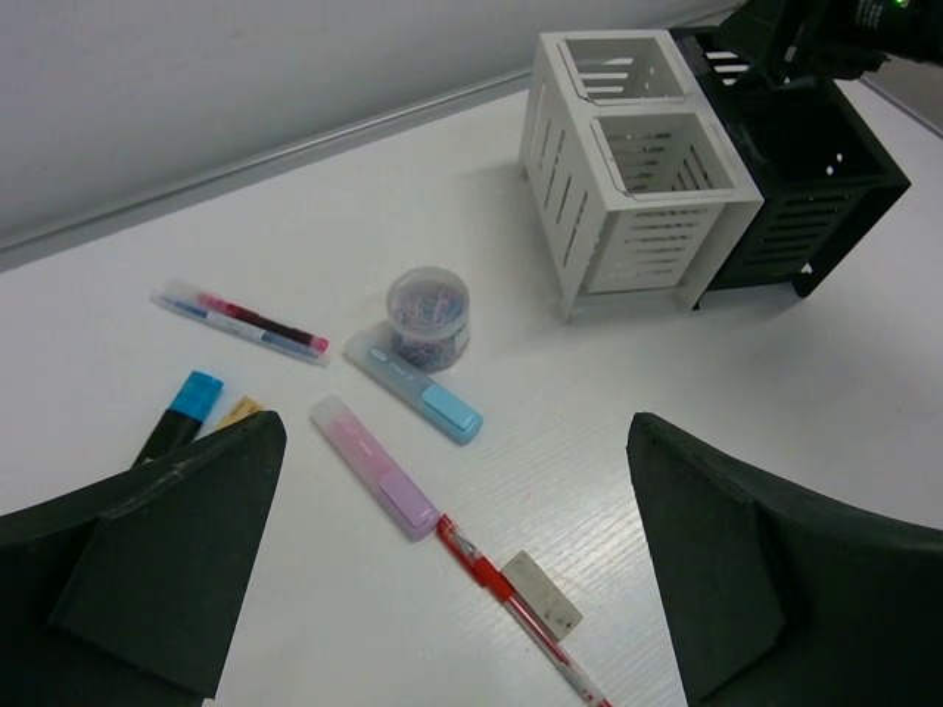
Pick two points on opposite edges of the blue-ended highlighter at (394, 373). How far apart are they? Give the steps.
Actual size: about 11.9 cm
Opposite edges: (349, 340), (476, 434)
Size in the image = sqrt((476 - 349)^2 + (434 - 340)^2) = 158 px
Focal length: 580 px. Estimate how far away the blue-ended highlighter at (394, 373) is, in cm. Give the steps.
Depth = focal length * actual size / size in the image = 580 * 11.9 / 158 = 43.7 cm
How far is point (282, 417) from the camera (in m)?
0.407
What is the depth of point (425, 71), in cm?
60.9
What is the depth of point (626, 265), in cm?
42.0
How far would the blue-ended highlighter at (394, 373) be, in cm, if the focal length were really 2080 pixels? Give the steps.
Depth = focal length * actual size / size in the image = 2080 * 11.9 / 158 = 156.7 cm
